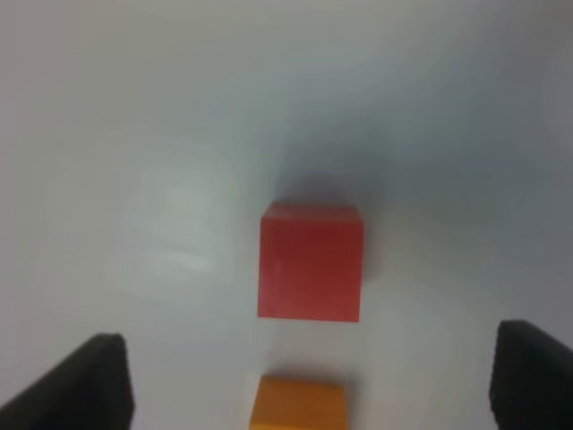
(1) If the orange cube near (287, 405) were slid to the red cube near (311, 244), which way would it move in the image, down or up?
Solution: up
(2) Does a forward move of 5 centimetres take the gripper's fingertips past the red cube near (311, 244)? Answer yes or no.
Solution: no
